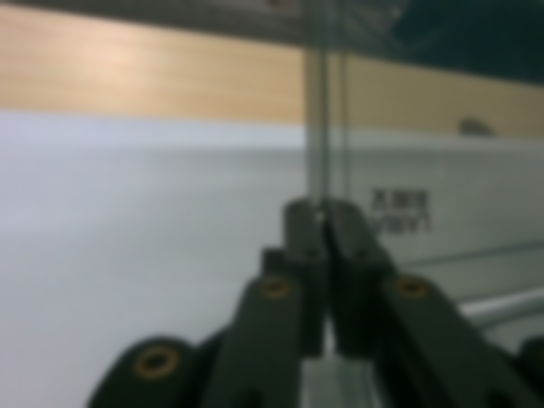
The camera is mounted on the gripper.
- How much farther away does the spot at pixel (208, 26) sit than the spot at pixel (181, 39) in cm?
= 106.8
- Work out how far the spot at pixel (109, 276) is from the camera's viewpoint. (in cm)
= 14.2
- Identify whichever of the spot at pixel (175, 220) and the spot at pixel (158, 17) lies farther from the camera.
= spot at pixel (158, 17)
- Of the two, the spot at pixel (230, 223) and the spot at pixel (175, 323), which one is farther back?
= spot at pixel (230, 223)
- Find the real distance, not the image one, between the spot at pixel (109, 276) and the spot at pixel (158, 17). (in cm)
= 133.1
